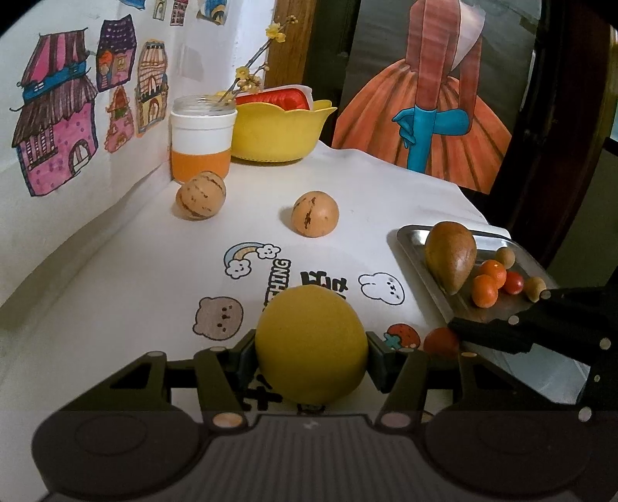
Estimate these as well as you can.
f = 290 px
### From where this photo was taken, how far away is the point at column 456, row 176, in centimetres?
The depth is 83.0 centimetres.

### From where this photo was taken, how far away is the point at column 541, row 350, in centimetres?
The depth is 19.2 centimetres.

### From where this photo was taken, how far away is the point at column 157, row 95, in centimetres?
The depth is 23.6 centimetres.

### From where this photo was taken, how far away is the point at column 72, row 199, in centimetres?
The depth is 15.1 centimetres.

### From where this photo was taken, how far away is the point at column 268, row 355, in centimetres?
The depth is 11.9 centimetres.

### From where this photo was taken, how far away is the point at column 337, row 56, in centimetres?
The depth is 61.0 centimetres.

